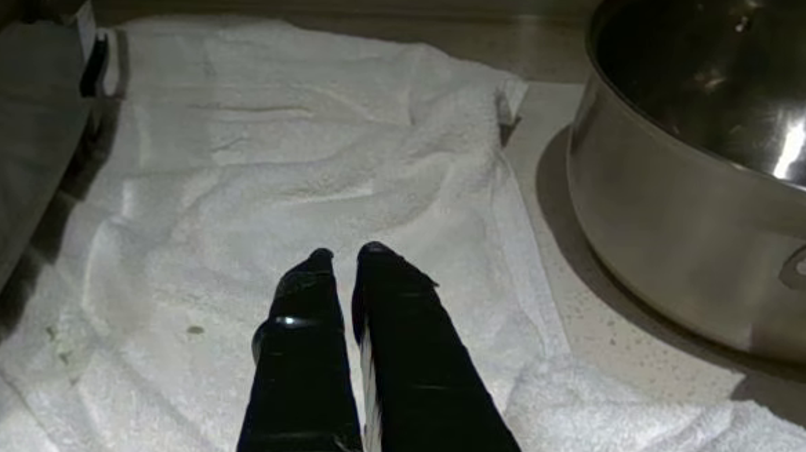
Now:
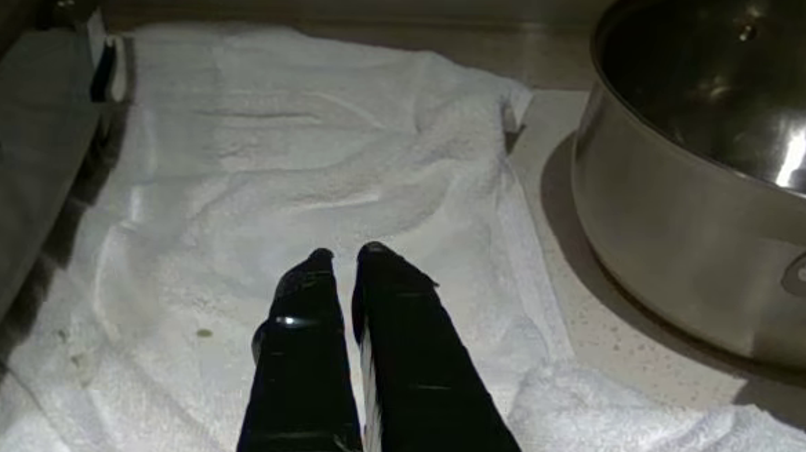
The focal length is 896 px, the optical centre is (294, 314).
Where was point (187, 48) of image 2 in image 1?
[178, 42]
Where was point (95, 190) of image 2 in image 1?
[85, 185]
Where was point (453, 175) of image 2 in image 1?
[448, 169]
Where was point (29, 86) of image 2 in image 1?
[15, 79]
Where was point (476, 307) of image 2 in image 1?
[471, 303]
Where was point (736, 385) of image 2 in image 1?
[734, 380]
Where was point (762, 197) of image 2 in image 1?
[759, 189]
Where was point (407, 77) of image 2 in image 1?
[401, 70]
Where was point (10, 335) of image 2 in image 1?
out of view
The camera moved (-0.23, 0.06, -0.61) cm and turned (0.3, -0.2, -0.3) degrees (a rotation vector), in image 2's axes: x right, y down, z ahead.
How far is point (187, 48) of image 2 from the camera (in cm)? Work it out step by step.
Same point in image 1: (178, 42)
Lens distortion: small
Corrected for the turn = (178, 42) rotated by (-0.3, 0.2, 0.3) degrees = (183, 47)
Shift in x = 183 − 187 = -4 px, too small to triangulate
Depth by eye ≈ 66.2 cm
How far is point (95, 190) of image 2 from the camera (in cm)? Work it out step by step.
Same point in image 1: (85, 185)
Lens distortion: small
Corrected for the turn = (85, 185) rotated by (-0.3, 0.2, 0.3) degrees = (89, 189)
Shift in x = 89 − 95 = -6 px, too small to triangulate
Depth by eye ≈ 54.5 cm
